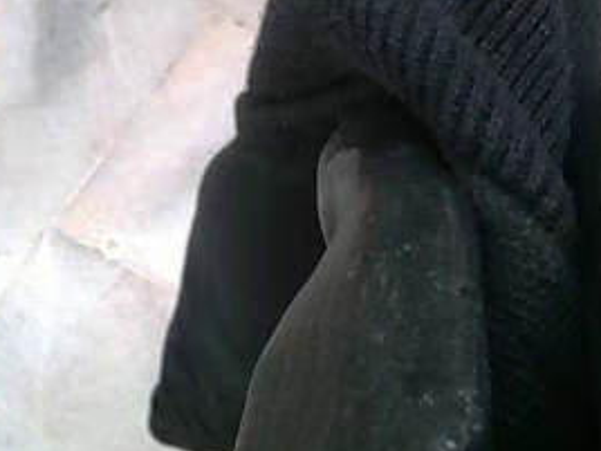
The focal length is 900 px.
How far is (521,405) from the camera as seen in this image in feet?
0.217

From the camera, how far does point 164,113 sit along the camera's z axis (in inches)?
35.34

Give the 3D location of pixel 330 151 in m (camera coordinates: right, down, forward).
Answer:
(0.003, -0.007, 0.084)

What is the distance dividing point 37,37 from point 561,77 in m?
0.907

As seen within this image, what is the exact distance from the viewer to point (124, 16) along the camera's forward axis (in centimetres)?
92.6

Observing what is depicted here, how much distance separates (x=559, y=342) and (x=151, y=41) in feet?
2.915

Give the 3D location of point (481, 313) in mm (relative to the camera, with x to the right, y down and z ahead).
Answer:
(13, 6, 63)

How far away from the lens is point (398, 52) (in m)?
0.076

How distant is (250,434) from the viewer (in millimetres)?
64

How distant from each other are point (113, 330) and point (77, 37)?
29.5cm

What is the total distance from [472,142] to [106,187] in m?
0.829

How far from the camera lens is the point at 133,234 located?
86.5 centimetres

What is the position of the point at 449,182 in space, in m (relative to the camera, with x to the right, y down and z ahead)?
(0.012, -0.003, 0.072)

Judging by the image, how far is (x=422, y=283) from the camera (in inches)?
2.45

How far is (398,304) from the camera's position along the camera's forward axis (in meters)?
0.061

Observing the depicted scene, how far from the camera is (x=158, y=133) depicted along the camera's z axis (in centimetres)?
89.2
